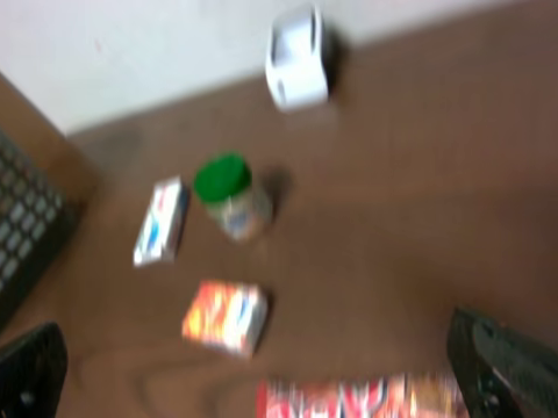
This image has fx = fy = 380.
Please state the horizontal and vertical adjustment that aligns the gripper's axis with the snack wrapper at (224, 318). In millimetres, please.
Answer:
left by 24 and down by 174
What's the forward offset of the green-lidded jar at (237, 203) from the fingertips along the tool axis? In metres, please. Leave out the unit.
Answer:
0.296
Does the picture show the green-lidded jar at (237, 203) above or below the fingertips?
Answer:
above
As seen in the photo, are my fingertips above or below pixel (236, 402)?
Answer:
above
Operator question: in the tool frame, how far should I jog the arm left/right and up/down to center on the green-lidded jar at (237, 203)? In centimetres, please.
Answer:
left by 1.4 and down by 9.2
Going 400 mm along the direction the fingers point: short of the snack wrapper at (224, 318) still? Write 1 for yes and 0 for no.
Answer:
0
